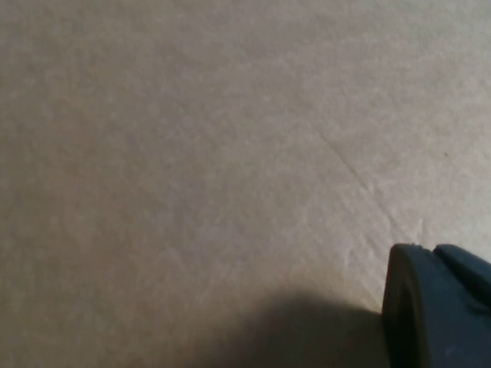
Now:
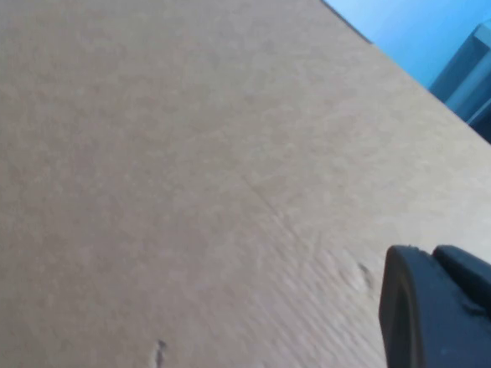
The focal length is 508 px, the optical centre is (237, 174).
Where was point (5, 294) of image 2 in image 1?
out of view
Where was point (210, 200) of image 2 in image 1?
[273, 156]
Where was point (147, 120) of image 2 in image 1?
[184, 30]
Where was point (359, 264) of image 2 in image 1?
hidden
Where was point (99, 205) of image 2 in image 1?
[108, 147]
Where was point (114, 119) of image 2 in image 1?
[135, 20]
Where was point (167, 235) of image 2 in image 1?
[212, 204]
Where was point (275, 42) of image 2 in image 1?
out of view
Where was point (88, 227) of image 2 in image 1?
[89, 182]
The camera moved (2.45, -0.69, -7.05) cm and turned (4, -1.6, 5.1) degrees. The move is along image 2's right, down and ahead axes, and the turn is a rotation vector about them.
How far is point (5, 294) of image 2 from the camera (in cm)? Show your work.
Match in image 1: out of view, so can't triangulate
Estimated depth ≈ 16.2 cm
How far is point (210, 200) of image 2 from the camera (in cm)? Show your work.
Match in image 1: (273, 156)
Lens distortion: small
With the camera's turn undone = (273, 156) rotated by (-4, 1.6, -5.1) degrees = (287, 188)
Shift in x = 287 - 210 = 77 px
Pixels from centre = 287 - 237 = 50 px
Depth = (focal length · move right - pixels from centre · move ahead) / shift = (508 · 2.45 - 50 · (-7.05)) / 77 = (1244.6 - (-352.5)) / 77 = 1597.1 / 77 = 20.7 cm
